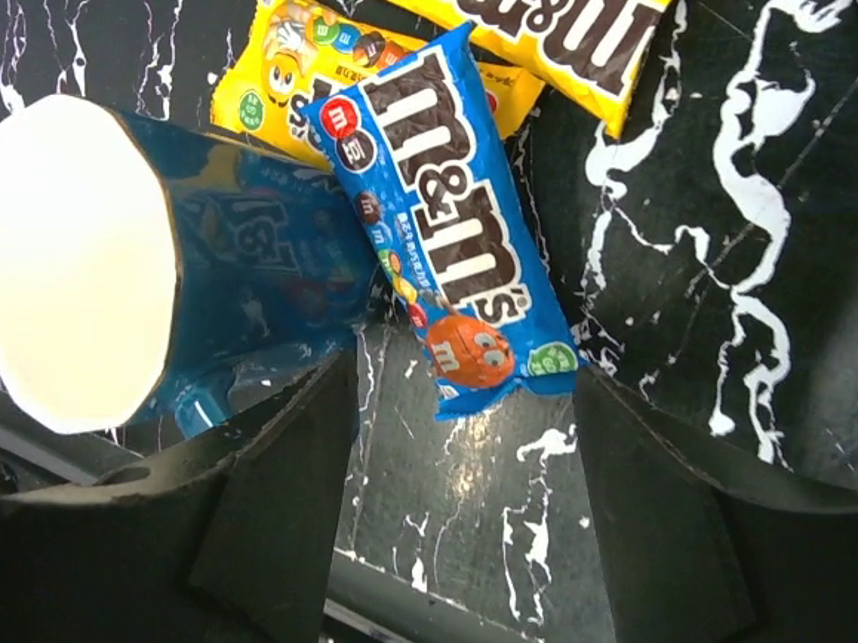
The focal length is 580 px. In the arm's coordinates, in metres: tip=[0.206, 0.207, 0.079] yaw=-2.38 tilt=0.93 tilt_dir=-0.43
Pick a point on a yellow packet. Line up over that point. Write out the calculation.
Yellow packet: pixel (569, 11)
Spot straight below the gripper: (519, 358)
Error right in the picture ~ 0.019 m
Error up in the picture ~ 0.107 m
Picture right, in the arm's axes = (cos(yaw), sin(yaw)) = (cos(-2.38), sin(-2.38)) = (-0.724, -0.690)
Picture up, in the arm's axes = (-sin(yaw), cos(yaw)) = (0.690, -0.724)
Move = error right * picture right + error up * picture up = 0.019 * (-0.724, -0.690) + 0.107 * (0.690, -0.724) = (0.060, -0.091) m
New position = tip + move = (0.206, 0.207) + (0.060, -0.091) = (0.266, 0.116) m
Length of the move = sqrt(0.060**2 + (-0.091)**2) = 0.109 m
Lined up before the move (within 0.02 m)? 0.109 >= 0.02, so no
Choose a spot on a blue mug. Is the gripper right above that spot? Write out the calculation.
Blue mug: pixel (168, 262)
Spot straight below the gripper: (519, 358)
Error right in the picture ~ -0.045 m
Error up in the picture ~ 0.029 m
Picture right, in the arm's axes = (cos(yaw), sin(yaw)) = (cos(-2.38), sin(-2.38)) = (-0.724, -0.690)
Picture up, in the arm's axes = (-sin(yaw), cos(yaw)) = (0.690, -0.724)
Move = error right * picture right + error up * picture up = -0.045 * (-0.724, -0.690) + 0.029 * (0.690, -0.724) = (0.053, 0.010) m
New position = tip + move = (0.206, 0.207) + (0.053, 0.010) = (0.259, 0.217) m
Length of the move = sqrt(0.053**2 + 0.010**2) = 0.054 m
Lined up (within 0.02 m)? 0.054 >= 0.02, so no
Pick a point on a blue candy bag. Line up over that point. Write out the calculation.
Blue candy bag: pixel (408, 137)
Spot straight below the gripper: (519, 358)
Error right in the picture ~ -0.024 m
Error up in the picture ~ 0.069 m
Picture right, in the arm's axes = (cos(yaw), sin(yaw)) = (cos(-2.38), sin(-2.38)) = (-0.724, -0.690)
Picture up, in the arm's axes = (-sin(yaw), cos(yaw)) = (0.690, -0.724)
Move = error right * picture right + error up * picture up = -0.024 * (-0.724, -0.690) + 0.069 * (0.690, -0.724) = (0.065, -0.033) m
New position = tip + move = (0.206, 0.207) + (0.065, -0.033) = (0.271, 0.174) m
Length of the move = sqrt(0.065**2 + (-0.033)**2) = 0.073 m
Lined up before the move (within 0.02 m)? 0.073 >= 0.02, so no
